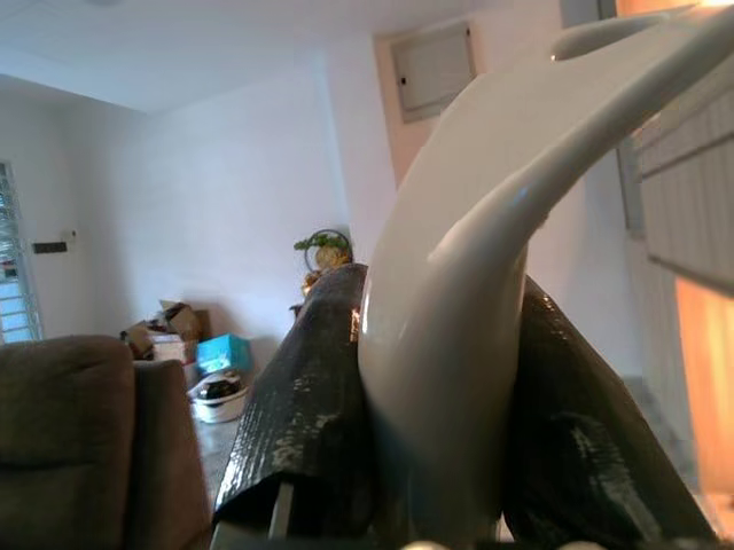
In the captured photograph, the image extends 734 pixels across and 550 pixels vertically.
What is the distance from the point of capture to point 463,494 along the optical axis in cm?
6.2

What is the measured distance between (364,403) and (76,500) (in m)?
1.019

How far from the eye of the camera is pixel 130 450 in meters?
0.918

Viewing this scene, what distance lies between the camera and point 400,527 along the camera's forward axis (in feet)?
0.211

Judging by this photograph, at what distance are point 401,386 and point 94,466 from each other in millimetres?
1018

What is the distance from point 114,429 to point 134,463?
0.292ft

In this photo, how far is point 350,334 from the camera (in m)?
0.067

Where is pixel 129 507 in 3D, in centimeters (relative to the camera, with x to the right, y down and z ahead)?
(-46.3, 46.5, 90.3)

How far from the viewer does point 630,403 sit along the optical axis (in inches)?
2.43

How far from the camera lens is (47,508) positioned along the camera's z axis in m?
0.827

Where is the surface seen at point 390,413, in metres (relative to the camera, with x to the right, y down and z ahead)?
(0.003, 0.018, 0.059)

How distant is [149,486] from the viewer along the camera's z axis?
0.928 metres

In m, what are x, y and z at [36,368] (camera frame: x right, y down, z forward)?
(-0.647, 0.195, 0.906)

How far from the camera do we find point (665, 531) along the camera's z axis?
63 mm

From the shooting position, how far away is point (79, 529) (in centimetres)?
83.1
